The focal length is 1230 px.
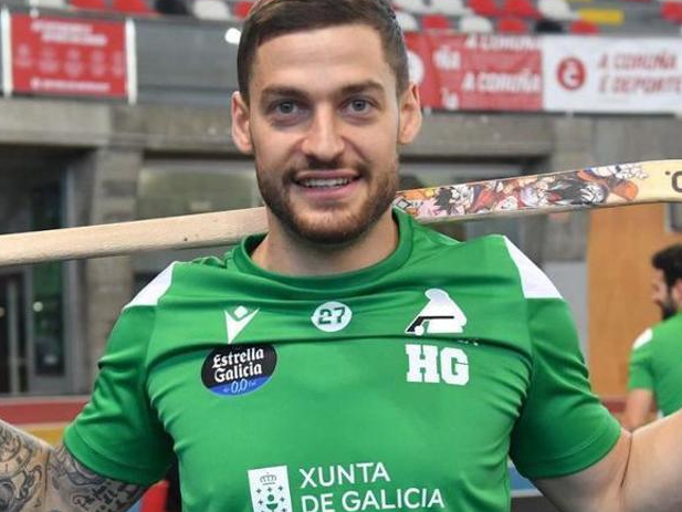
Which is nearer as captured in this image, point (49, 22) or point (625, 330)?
point (49, 22)

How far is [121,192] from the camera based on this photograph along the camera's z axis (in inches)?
507

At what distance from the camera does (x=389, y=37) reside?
5.74ft

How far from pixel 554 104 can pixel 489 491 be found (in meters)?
12.5

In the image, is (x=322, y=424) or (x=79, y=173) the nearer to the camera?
(x=322, y=424)

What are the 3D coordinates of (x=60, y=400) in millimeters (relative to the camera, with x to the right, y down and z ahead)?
(-2873, 1484, 12474)

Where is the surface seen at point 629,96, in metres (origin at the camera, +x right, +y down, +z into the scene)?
(3.18, -1.76, 13.89)

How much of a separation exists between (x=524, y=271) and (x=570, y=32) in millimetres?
14670

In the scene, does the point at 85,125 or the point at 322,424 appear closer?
the point at 322,424

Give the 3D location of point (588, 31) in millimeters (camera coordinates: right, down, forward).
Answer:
(3275, -2979, 16638)

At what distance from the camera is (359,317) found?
5.76ft

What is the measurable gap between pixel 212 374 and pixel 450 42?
1173 cm

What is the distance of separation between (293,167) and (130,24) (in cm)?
1081

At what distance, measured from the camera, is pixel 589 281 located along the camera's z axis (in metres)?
14.0

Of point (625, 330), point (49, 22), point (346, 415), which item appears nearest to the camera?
point (346, 415)

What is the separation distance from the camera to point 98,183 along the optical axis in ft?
41.7

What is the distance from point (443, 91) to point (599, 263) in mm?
2623

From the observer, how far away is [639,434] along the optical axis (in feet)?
6.21

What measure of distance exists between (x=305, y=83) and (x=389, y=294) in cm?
33

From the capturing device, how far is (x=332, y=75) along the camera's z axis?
168 centimetres

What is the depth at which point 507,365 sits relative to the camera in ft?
5.76

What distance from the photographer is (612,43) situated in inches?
535

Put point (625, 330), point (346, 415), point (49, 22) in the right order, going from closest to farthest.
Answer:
point (346, 415) < point (49, 22) < point (625, 330)
